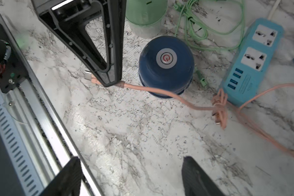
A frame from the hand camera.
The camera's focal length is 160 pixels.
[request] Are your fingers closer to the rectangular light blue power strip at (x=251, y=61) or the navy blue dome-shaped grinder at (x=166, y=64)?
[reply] navy blue dome-shaped grinder
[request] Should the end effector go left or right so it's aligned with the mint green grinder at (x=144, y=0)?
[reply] right
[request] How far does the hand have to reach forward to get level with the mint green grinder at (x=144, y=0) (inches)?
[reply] 9.3
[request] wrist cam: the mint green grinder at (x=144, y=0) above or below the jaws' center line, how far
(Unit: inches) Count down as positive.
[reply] -2.7
